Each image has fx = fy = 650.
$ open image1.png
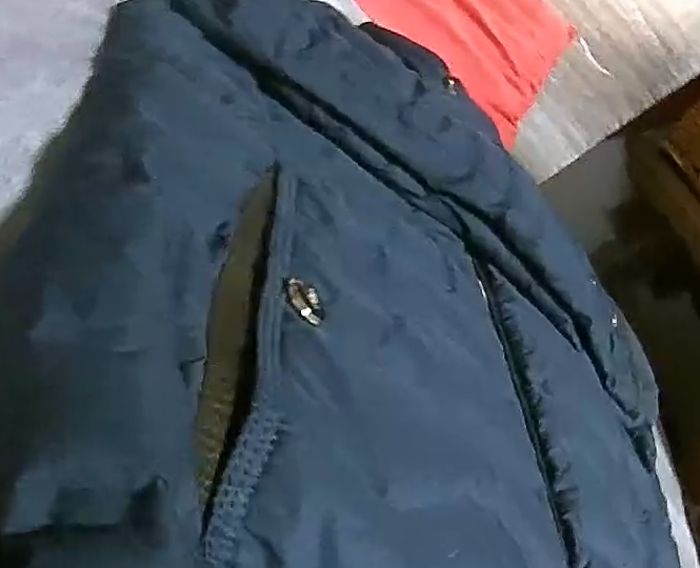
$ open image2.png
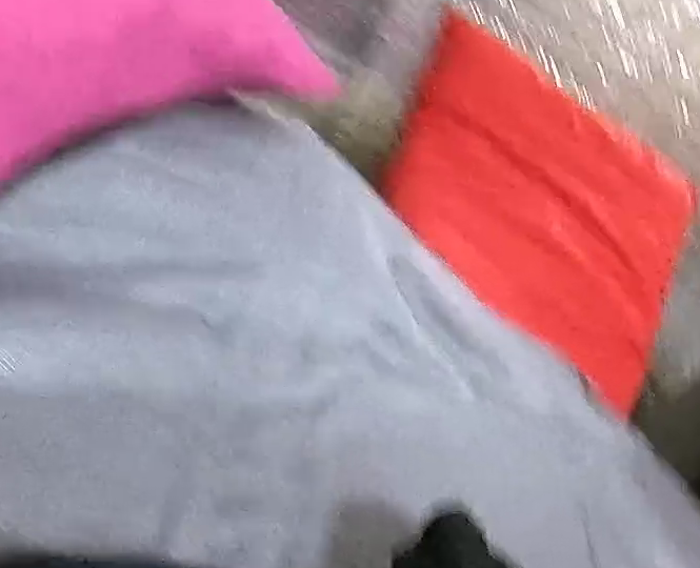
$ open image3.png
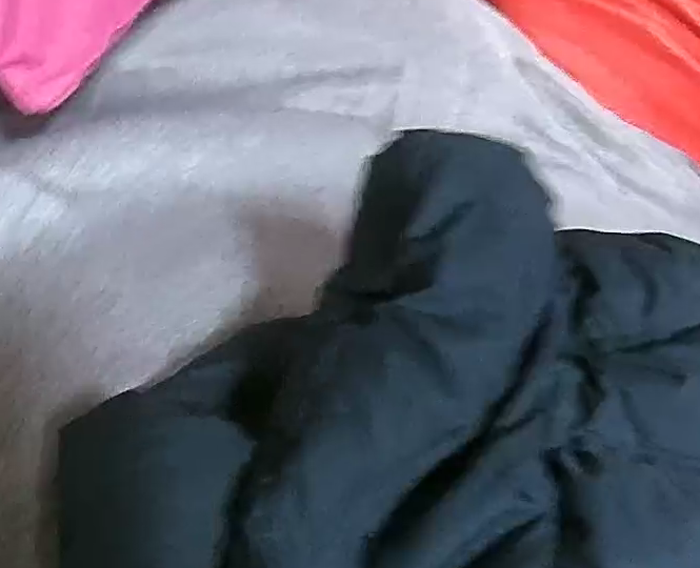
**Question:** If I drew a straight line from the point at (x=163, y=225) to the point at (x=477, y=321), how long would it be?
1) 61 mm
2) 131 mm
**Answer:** 2

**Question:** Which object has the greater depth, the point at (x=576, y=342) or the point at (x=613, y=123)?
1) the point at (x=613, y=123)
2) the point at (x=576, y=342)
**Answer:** 1

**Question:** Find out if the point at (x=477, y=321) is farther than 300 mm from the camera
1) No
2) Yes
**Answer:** 1

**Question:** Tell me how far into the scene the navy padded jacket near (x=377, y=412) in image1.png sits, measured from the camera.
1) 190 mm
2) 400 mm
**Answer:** 1

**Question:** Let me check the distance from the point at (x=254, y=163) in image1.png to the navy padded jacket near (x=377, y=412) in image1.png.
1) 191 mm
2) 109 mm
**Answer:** 2

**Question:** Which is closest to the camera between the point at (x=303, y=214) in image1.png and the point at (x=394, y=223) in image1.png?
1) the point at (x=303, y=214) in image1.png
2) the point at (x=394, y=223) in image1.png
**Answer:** 1

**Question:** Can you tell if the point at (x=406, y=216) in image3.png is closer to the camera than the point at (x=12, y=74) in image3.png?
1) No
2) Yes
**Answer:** 2

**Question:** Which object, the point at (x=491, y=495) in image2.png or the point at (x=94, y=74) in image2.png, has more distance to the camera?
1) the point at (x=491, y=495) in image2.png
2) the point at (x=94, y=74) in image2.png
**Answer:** 1

